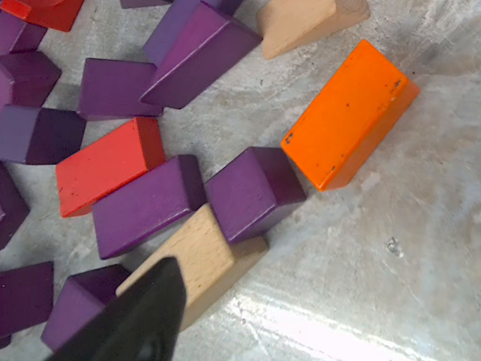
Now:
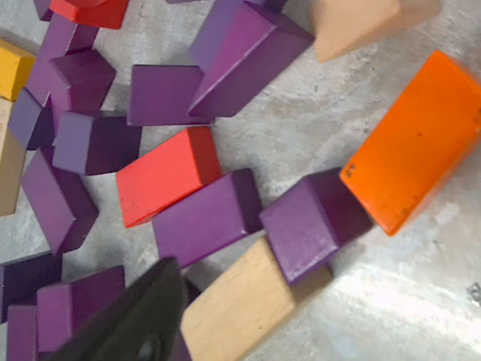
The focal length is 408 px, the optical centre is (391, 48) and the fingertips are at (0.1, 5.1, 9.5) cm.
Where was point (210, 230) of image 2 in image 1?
[153, 210]
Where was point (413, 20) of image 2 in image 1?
[347, 22]
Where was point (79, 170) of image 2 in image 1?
[19, 160]
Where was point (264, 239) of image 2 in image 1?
[208, 206]
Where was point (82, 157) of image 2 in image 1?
[23, 147]
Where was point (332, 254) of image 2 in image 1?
[270, 217]
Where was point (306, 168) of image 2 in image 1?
[248, 151]
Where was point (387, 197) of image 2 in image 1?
[319, 158]
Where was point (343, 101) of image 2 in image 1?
[285, 91]
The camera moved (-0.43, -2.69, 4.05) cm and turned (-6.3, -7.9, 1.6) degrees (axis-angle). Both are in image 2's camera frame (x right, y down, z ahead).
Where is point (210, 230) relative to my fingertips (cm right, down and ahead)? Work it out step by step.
In image 1: (153, 210)
Lens distortion: small
Without the rotation = (153, 210) rotated by (6.3, 7.9, -1.6) degrees = (233, 157)
Parallax in y = 157 - 230 = -73 px
Pixels from centre = 157 - 48 = 109 px
Depth = (focal length × move down - pixels from centre × move ahead) / parallax = (408 × (-2.69) - 109 × 4.05) / (-73) = (-1097.52 - 441.45) / (-73) = -1538.97 / (-73) = 21.1 cm
Right of the camera ≈ -9.3 cm
Down from the camera ≈ 8.8 cm
Offset = (right, down, depth) - fingertips = (-9.3, 8.8, 21.1) - (0.1, 5.1, 9.5) = (-9.4, 3.7, 11.6) cm
Between the fingers? no
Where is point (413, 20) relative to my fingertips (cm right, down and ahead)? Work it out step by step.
In image 1: (347, 22)
Lens distortion: small
Without the rotation = (347, 22) rotated by (6.3, 7.9, -1.6) degrees = (402, -23)
Parallax in y = -23 - 20 = -43 px
Pixels from centre = -23 - 48 = -71 px
Depth = (focal length × move down - pixels from centre × move ahead) / parallax = (408 × (-2.69) - (-71) × 4.05) / (-43) = (-1097.52 - (-287.55)) / (-43) = -809.97 / (-43) = 18.8 cm
Right of the camera = (x - centre x) × depth / focal length = (413 - 391) × 18.8 / 408 = 1.0 cm
Down from the camera = (y - centre y) × depth / focal length = (20 - 48) × 18.8 / 408 = -1.3 cm
Offset = (right, down, depth) - fingertips = (1.0, -1.3, 18.8) - (0.1, 5.1, 9.5) = (0.9, -6.4, 9.3) cm
Between the fingers? no
